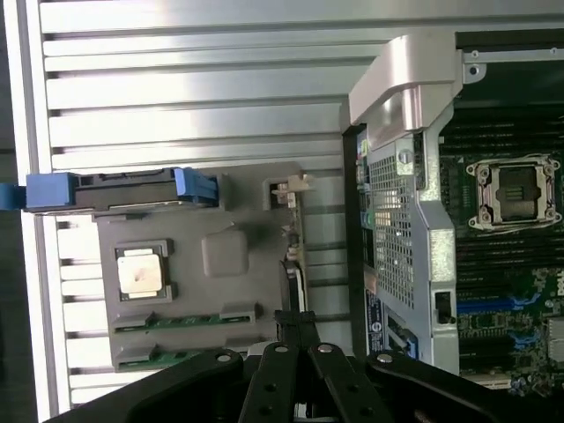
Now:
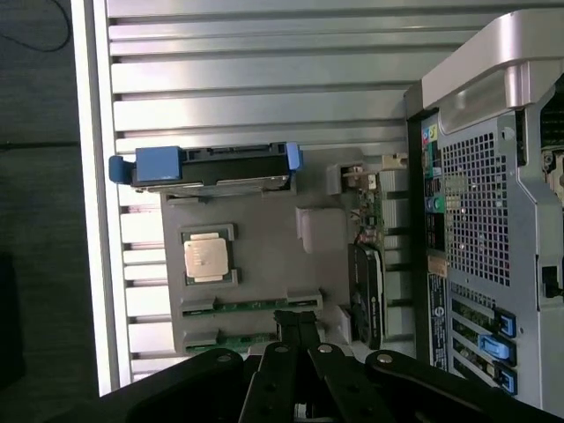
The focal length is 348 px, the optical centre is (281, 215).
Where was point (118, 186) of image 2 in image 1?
hidden
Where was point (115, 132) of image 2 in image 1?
[51, 148]
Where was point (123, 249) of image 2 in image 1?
[61, 265]
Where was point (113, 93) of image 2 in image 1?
[49, 109]
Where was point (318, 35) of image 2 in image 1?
[254, 49]
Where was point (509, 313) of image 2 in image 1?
[414, 336]
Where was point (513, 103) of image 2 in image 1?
[409, 126]
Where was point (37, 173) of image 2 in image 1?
hidden
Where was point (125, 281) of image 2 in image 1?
[63, 296]
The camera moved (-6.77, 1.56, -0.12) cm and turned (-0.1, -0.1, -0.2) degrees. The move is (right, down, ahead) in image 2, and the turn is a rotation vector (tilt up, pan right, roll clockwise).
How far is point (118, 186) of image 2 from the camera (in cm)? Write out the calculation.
Match in image 1: hidden, so can't triangulate
Depth by eye: about 37.1 cm
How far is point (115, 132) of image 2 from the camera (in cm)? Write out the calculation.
Match in image 1: (51, 148)
Lens distortion: small
With the camera's turn undone = (51, 148) rotated by (0.1, 0.1, 0.2) degrees = (52, 147)
Shift in x = 52 - 115 = -63 px
Pixels from centre = 52 - 281 = -229 px
Depth = (focal length * move right - pixels from centre * move ahead) / shift = (348 * (-6.77) - (-229) * (-0.12)) / (-63) = (-2355.96 - 27.48) / (-63) = -2383.44 / (-63) = 37.8 cm
